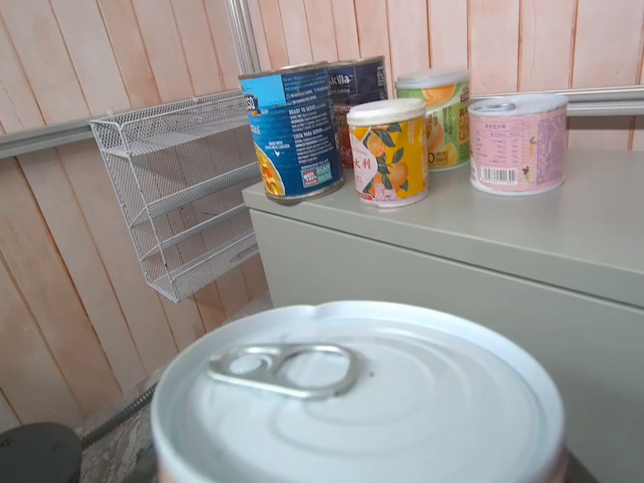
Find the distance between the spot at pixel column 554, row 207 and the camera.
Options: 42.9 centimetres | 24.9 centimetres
24.9 centimetres

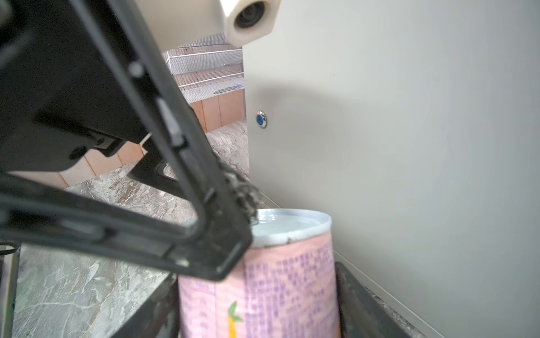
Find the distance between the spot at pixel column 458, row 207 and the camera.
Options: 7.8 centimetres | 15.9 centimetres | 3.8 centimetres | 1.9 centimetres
15.9 centimetres

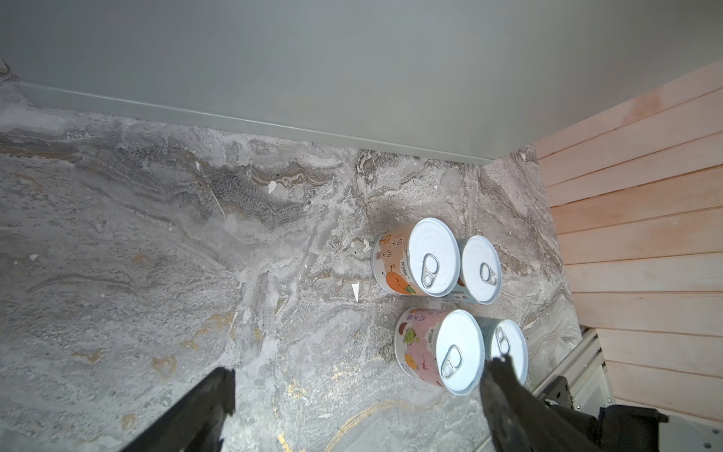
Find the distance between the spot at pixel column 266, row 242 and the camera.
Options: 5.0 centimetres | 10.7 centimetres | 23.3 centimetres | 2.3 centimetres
23.3 centimetres

